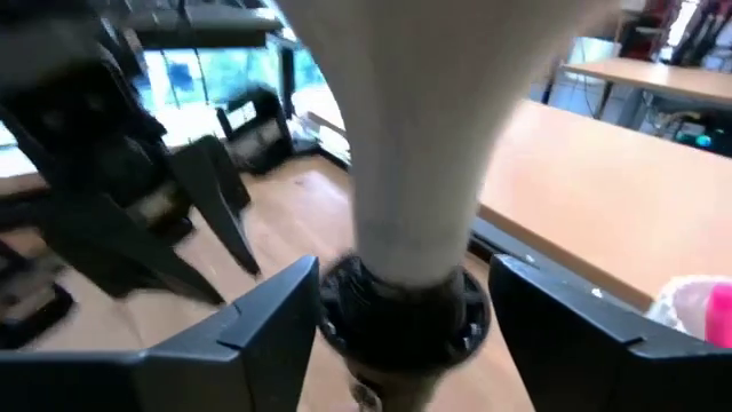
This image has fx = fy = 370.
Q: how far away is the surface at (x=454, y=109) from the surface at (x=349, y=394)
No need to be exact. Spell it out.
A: Twelve inches
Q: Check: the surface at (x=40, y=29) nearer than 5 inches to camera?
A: No
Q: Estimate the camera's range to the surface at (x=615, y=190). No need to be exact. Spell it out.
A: Twenty-seven inches
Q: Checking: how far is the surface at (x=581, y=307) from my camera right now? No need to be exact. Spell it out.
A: Three inches
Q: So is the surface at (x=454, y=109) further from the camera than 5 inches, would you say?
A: No
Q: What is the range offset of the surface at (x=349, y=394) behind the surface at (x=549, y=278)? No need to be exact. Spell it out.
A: Nine inches
